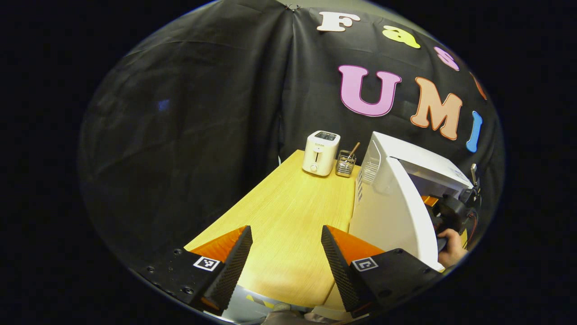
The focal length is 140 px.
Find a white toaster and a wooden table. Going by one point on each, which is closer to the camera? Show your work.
White toaster: at (320, 152), depth ≈ 53.7 cm
Wooden table: at (293, 212), depth ≈ 39.8 cm
Compare the depths: 39.8 < 53.7
Answer: wooden table
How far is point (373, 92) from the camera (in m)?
0.517
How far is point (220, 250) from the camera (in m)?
0.081
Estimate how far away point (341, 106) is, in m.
0.652
